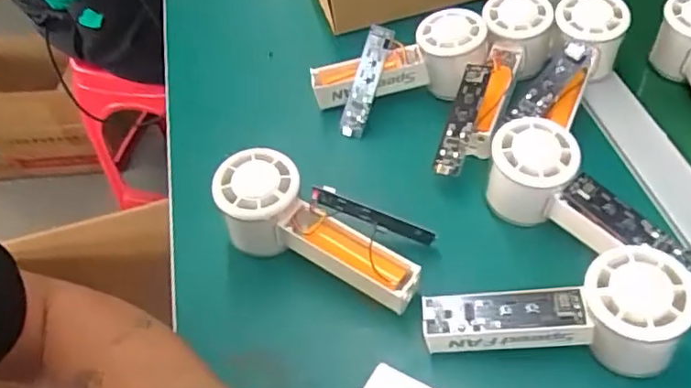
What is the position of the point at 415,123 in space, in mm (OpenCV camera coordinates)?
(63, -63, 549)

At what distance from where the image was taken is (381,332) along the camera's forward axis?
0.409m

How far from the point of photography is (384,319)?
1.361ft

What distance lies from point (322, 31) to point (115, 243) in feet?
1.749

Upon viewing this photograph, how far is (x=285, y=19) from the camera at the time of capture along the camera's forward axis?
25.34 inches

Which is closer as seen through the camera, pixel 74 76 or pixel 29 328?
pixel 29 328

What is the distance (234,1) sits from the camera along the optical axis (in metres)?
0.699

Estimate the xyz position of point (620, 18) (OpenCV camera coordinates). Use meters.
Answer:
(0.221, -0.141, 0.481)

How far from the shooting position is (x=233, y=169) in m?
0.425

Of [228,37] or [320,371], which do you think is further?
[228,37]

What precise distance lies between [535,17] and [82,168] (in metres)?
1.392

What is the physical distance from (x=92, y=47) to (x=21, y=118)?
0.588 metres

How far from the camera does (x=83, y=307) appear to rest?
392 mm

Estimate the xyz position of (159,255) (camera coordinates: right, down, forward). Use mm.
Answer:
(-279, 91, 959)

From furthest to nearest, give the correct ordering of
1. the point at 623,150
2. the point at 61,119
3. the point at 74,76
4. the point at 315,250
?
the point at 61,119, the point at 74,76, the point at 623,150, the point at 315,250

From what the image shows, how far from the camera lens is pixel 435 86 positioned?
52.5 cm

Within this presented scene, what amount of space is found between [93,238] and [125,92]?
12.70 inches

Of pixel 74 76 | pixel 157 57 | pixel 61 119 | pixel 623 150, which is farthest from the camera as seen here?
pixel 61 119

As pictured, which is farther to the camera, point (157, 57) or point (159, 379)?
point (157, 57)

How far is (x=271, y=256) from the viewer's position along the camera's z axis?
0.452m

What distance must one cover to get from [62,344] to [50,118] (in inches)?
49.26

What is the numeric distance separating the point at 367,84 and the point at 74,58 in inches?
32.31

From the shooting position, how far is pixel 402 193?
0.585 m
